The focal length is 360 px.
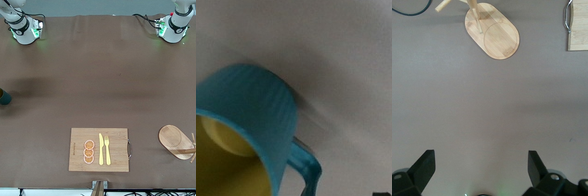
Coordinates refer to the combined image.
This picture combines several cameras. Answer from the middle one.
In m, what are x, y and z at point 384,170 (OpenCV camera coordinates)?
(0.064, 0.051, 0.261)

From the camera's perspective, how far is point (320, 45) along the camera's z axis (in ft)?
0.781

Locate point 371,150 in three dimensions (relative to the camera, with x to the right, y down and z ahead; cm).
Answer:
(5.5, 3.6, 25.7)

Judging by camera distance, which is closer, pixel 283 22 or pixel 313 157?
pixel 283 22

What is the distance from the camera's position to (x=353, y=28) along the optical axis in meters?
0.231

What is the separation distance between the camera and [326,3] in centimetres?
22.8

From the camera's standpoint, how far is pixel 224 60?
25.2 cm

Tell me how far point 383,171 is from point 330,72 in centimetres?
8.1

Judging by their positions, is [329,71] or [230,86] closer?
[230,86]

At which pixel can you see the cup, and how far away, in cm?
(218,162), 25.8 cm

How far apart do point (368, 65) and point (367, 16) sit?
0.107ft

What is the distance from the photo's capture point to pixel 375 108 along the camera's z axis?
0.247m

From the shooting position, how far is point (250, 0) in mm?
235

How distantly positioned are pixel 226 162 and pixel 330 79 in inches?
3.73

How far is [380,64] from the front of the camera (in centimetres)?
23.6

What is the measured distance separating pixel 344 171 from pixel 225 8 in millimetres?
143

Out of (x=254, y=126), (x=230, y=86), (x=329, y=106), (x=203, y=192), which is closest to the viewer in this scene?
(x=254, y=126)

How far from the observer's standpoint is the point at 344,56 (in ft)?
0.781
